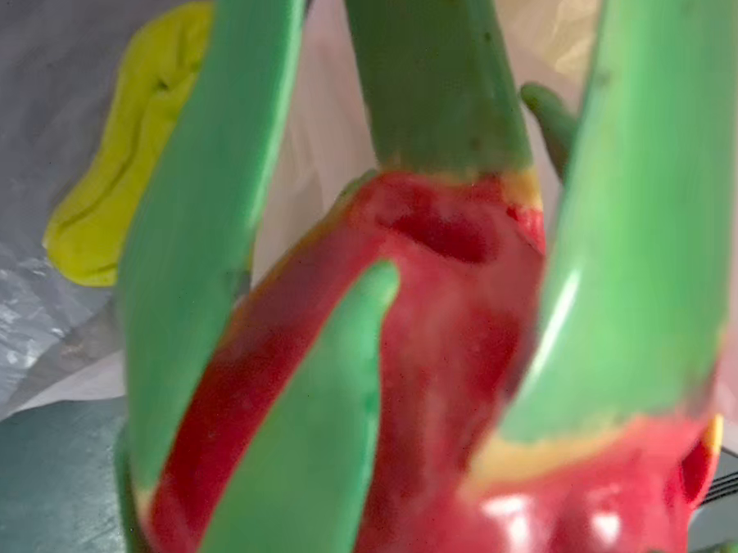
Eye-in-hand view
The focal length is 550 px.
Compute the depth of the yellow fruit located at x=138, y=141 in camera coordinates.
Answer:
About 13.8 cm
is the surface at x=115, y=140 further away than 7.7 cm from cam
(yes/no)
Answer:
Yes
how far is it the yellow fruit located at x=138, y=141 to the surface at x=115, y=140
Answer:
About 0.8 cm
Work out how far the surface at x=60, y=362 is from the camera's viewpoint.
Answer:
About 17.3 cm
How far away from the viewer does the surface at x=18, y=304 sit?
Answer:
About 16.8 cm
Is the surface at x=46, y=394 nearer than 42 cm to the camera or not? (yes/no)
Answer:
Yes
